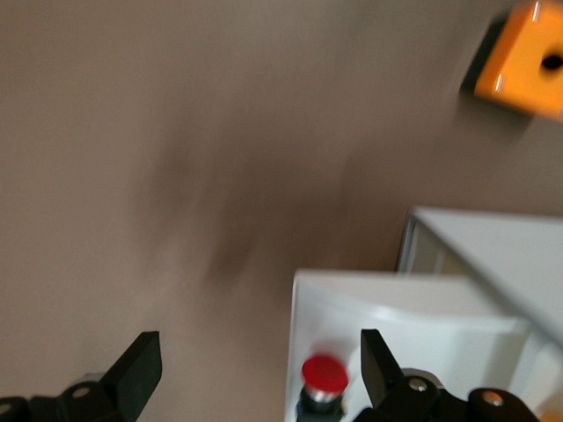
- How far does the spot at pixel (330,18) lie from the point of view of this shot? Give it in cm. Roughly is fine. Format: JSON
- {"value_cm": 34}
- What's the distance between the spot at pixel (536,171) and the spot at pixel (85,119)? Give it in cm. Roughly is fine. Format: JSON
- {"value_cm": 51}
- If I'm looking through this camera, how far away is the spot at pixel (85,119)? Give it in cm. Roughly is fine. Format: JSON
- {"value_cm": 38}
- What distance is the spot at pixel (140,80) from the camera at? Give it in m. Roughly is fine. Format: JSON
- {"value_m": 0.36}
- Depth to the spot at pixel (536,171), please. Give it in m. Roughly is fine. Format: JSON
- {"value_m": 0.39}
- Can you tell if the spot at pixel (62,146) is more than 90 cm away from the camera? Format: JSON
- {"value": false}
